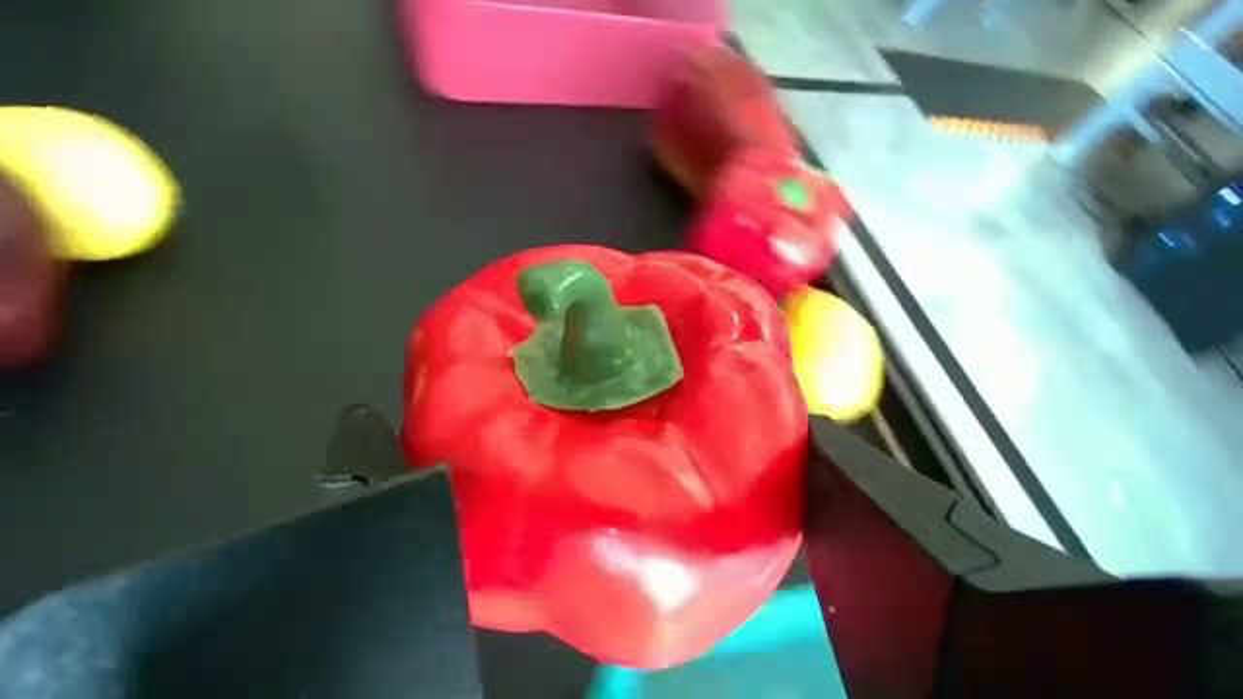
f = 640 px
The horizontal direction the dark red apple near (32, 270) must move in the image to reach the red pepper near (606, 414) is right.
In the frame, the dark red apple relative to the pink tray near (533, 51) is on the left.
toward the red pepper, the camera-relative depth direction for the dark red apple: closer
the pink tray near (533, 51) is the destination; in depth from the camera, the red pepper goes farther
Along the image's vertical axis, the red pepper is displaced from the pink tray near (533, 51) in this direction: down.
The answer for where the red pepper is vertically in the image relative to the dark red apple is down.
